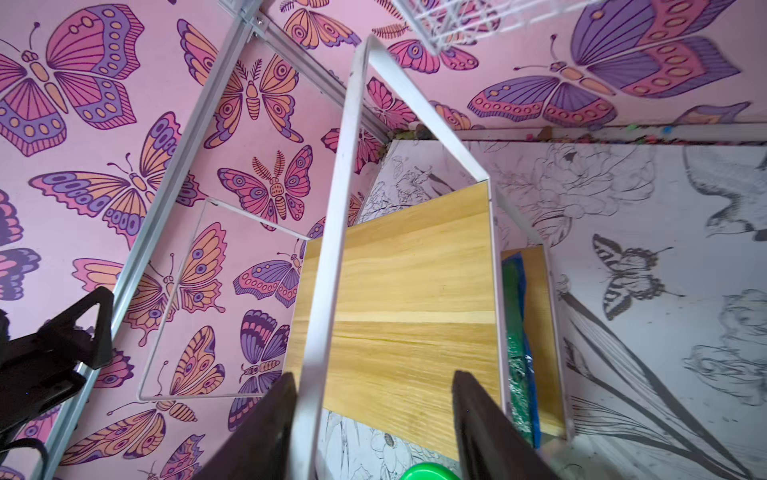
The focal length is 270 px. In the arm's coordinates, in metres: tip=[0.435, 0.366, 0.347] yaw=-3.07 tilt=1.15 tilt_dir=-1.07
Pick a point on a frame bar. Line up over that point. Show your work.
Frame bar: pixel (327, 332)
Going straight down, the gripper lands at: (576, 401)
Gap right in the picture ≈ -0.007 m
Gap up in the picture ≈ 0.016 m
Picture right, in the arm's axes = (cos(yaw), sin(yaw)) = (cos(-3.07), sin(-3.07)) = (-0.997, -0.072)
Picture up, in the arm's axes = (-sin(yaw), cos(yaw)) = (0.072, -0.997)
Move = gap right × picture right + gap up × picture up = -0.007 × (-0.997, -0.072) + 0.016 × (0.072, -0.997) = (0.008, -0.015) m
Target = tip + move = (0.435, 0.366) + (0.008, -0.015) = (0.443, 0.351) m
Length of the move = √(0.008² + (-0.015)²) = 0.017 m
Already lined up (within 0.02 m)? 0.017 < 0.02, so yes
